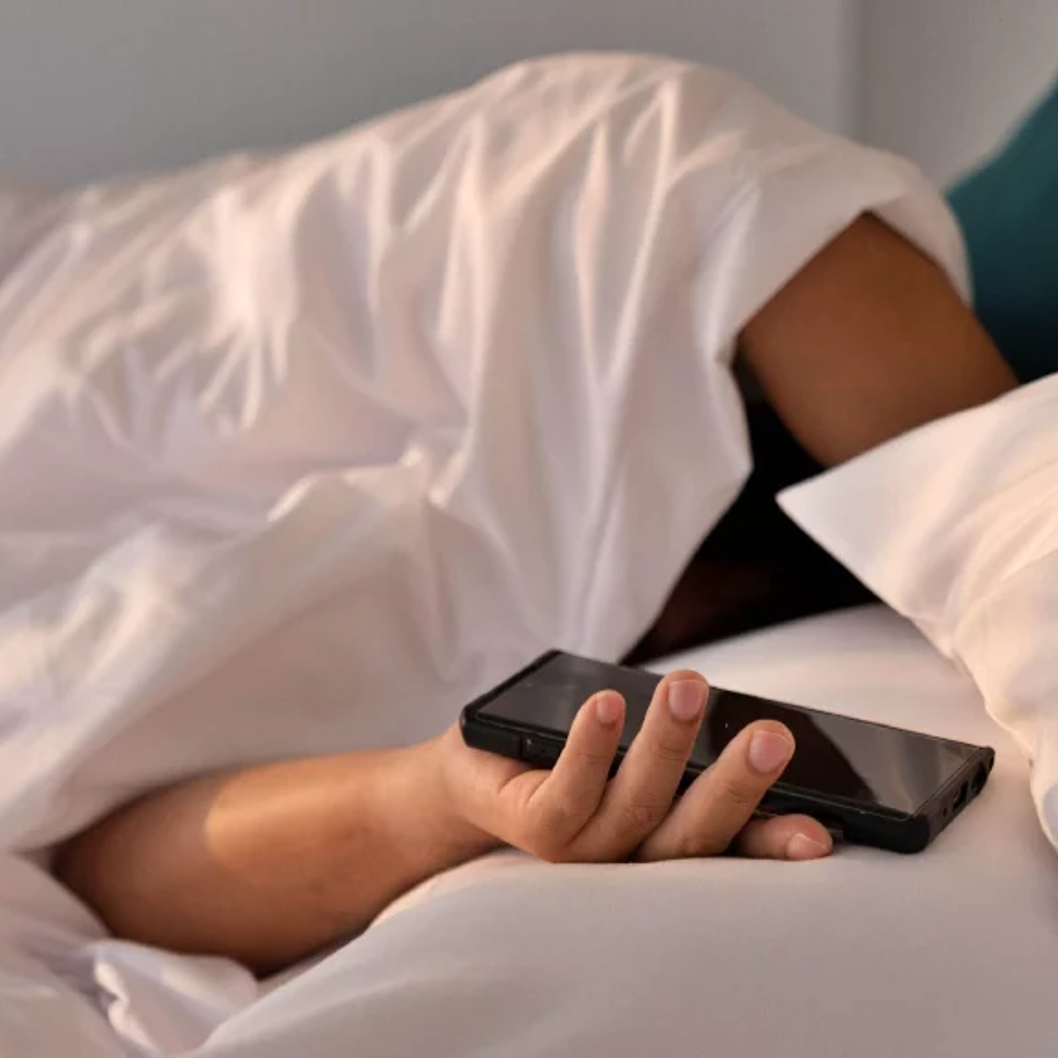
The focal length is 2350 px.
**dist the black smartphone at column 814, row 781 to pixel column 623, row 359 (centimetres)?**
25.2 cm

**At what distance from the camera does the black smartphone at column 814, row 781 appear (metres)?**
0.706 m

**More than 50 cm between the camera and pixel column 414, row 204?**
yes

